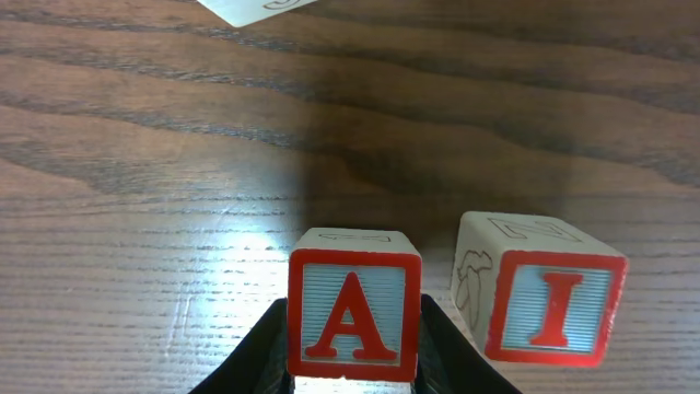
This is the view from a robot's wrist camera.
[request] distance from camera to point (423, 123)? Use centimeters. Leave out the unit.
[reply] 10.3
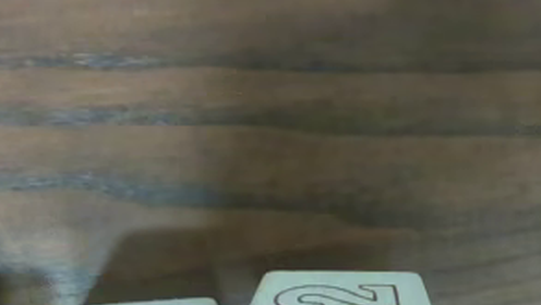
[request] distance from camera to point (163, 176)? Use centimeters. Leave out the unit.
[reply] 13.1
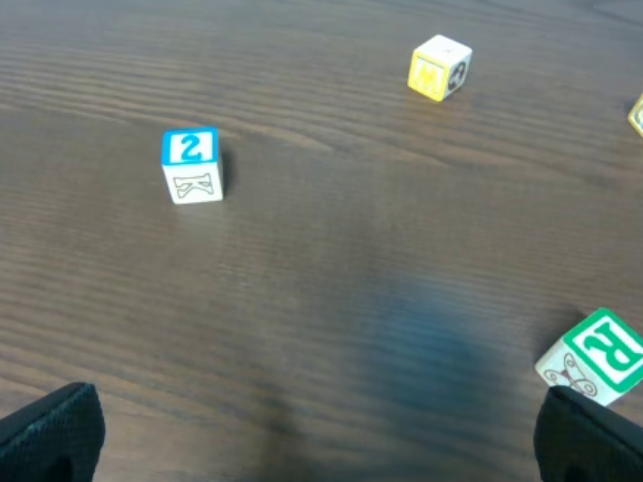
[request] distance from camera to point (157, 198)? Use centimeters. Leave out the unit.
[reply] 27.7
